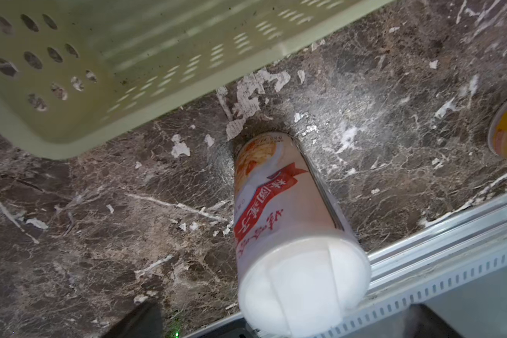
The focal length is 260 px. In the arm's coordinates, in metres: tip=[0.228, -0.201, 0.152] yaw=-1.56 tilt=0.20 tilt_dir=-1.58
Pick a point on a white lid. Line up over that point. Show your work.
White lid: pixel (304, 285)
Going straight down, the gripper lands at: (272, 268)
Offset right in the image ≈ 0.014 m
Offset up in the image ≈ -0.010 m
Image right, in the arm's axes = (cos(yaw), sin(yaw)) = (cos(-1.56), sin(-1.56)) = (0.011, -1.000)
Image up, in the arm's axes = (-sin(yaw), cos(yaw)) = (1.000, 0.011)
Move = offset right * image right + offset up * image up = 0.014 * (0.011, -1.000) + (-0.010) * (1.000, 0.011) = (-0.010, -0.014) m
Goal = tip + move = (0.228, -0.201) + (-0.010, -0.014) = (0.218, -0.215) m
Length of the move = sqrt((-0.010)^2 + (-0.014)^2) = 0.017 m
Already lined up (within 0.02 m)? 0.017 < 0.02, so yes
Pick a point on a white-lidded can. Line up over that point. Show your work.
White-lidded can: pixel (302, 259)
Going straight down, the gripper lands at: (272, 268)
Offset right in the image ≈ 0.013 m
Offset up in the image ≈ 0.004 m
Image right, in the arm's axes = (cos(yaw), sin(yaw)) = (cos(-1.56), sin(-1.56)) = (0.011, -1.000)
Image up, in the arm's axes = (-sin(yaw), cos(yaw)) = (1.000, 0.011)
Move = offset right * image right + offset up * image up = 0.013 * (0.011, -1.000) + 0.004 * (1.000, 0.011) = (0.004, -0.013) m
Goal = tip + move = (0.228, -0.201) + (0.004, -0.013) = (0.232, -0.214) m
Length of the move = sqrt(0.004^2 + (-0.013)^2) = 0.014 m
Already lined up (within 0.02 m)? 0.014 < 0.02, so yes
